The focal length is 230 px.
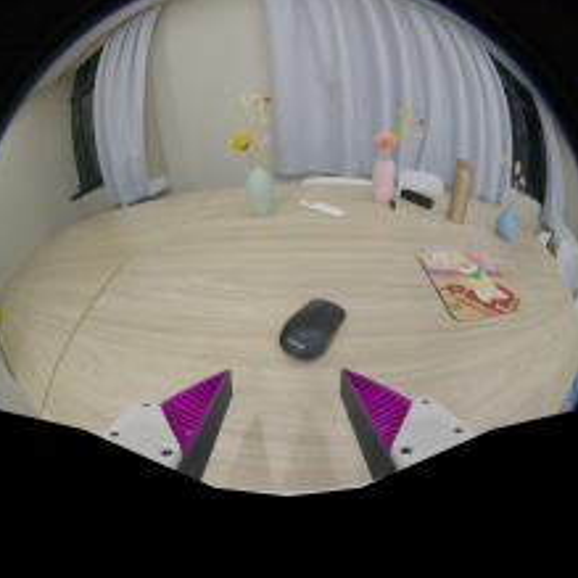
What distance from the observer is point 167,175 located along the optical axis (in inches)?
44.79

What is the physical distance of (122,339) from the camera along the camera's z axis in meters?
0.304

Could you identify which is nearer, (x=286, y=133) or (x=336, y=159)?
(x=286, y=133)

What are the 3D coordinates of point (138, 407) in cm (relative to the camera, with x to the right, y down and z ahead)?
(-7.5, 5.9, 8.4)

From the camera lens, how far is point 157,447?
61 mm

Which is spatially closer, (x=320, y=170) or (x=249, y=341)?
(x=249, y=341)

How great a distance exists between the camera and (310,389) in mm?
248

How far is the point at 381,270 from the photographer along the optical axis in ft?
1.331

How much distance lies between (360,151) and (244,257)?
100.5cm

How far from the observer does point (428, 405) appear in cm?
8.9

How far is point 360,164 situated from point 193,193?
87.3 centimetres

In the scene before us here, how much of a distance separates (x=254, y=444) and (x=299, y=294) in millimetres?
236

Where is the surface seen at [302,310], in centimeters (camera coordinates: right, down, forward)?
(1.8, 2.8, 30.9)

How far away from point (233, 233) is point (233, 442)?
18.08 inches

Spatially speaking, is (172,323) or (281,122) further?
(281,122)

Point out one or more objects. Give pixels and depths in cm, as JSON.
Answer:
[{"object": "wooden table", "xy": [151, 296], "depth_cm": 38.1}]

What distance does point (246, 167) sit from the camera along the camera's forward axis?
1156 millimetres

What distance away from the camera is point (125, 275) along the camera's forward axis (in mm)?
439
